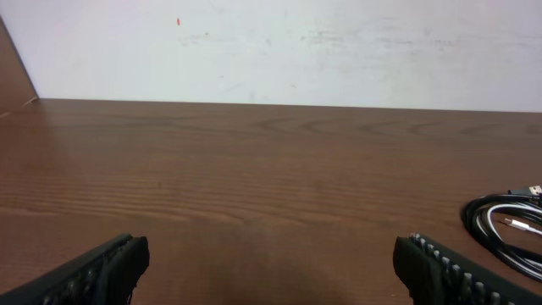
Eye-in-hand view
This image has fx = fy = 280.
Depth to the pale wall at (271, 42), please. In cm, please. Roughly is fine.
The camera is 54 centimeters from the pale wall at (271, 42).
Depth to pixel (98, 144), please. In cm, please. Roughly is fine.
The camera is 46 centimeters from pixel (98, 144).
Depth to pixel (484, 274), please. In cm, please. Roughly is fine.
The camera is 7 centimeters from pixel (484, 274).
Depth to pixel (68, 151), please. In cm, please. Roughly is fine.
The camera is 44 centimeters from pixel (68, 151).
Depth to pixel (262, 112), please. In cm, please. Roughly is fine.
The camera is 58 centimeters from pixel (262, 112).
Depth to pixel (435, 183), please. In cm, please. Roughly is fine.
The camera is 39 centimeters from pixel (435, 183).
